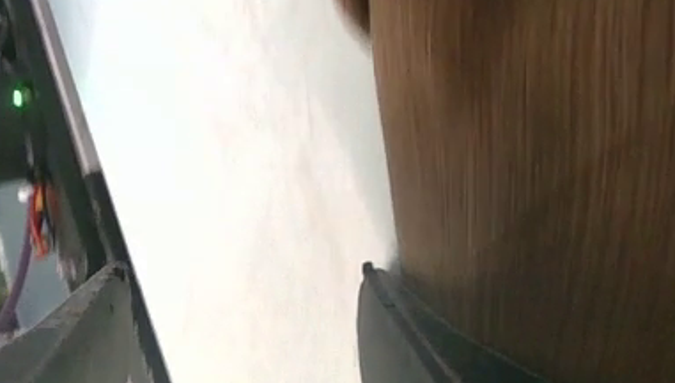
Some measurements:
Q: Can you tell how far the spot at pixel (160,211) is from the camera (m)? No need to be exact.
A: About 0.27 m
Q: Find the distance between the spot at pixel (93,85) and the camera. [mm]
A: About 320 mm
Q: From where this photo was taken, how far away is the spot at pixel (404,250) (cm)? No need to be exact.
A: About 13 cm
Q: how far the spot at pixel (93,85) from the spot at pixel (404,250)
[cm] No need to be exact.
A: About 23 cm
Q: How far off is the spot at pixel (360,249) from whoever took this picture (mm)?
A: About 157 mm
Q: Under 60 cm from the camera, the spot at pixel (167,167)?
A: Yes
